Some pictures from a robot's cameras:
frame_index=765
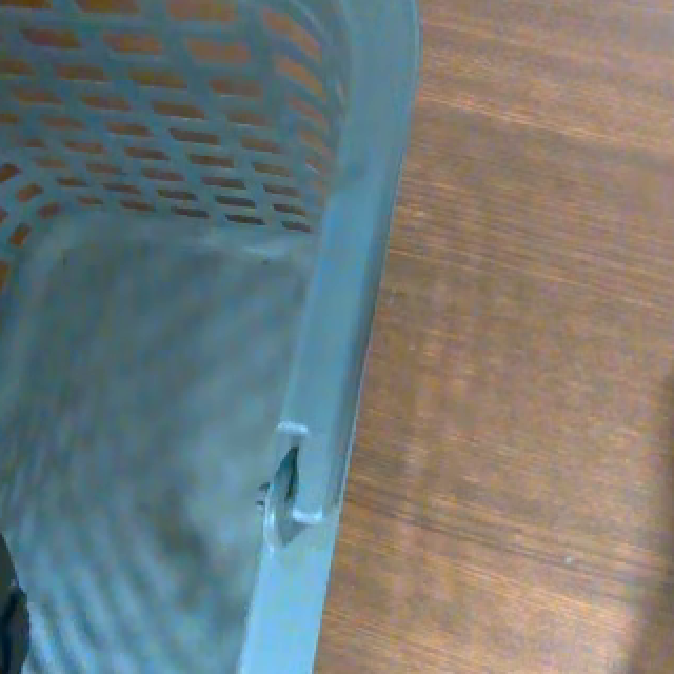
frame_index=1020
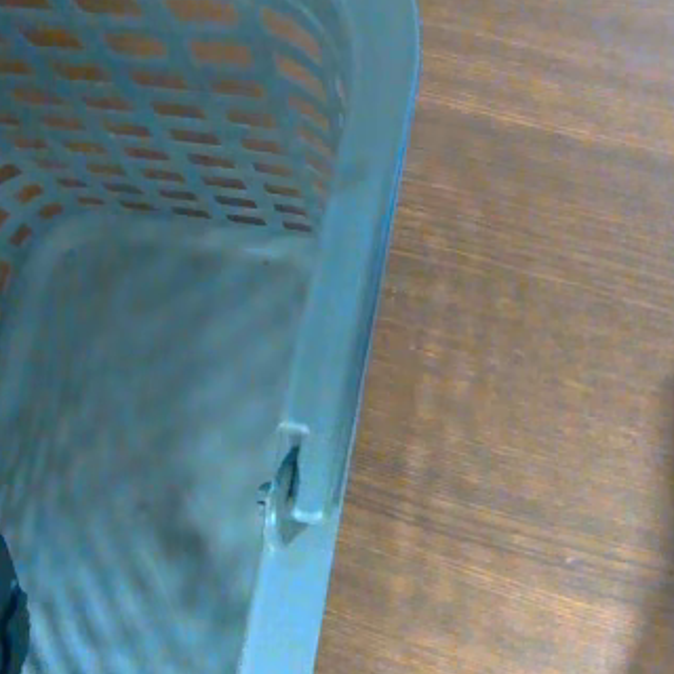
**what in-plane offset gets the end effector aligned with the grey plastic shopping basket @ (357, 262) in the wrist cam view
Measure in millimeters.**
0 millimeters to the right, 19 millimeters up

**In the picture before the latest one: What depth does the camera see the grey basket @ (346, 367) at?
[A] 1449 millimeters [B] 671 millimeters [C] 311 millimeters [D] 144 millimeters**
D

